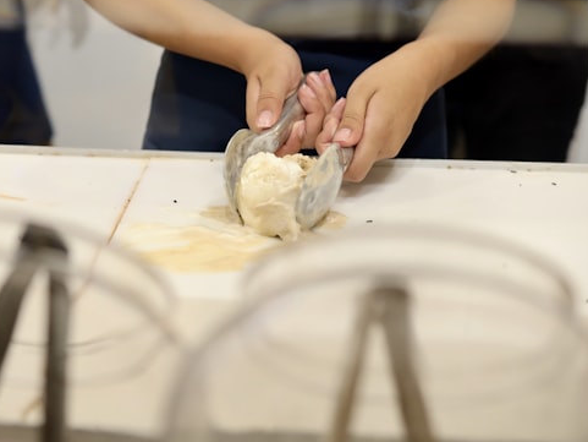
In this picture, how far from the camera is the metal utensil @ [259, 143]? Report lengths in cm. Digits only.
122.3
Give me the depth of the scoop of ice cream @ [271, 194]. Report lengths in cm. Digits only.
115.2
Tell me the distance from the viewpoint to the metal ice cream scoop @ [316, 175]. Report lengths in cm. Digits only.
117.5
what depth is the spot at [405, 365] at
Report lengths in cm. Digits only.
75.9
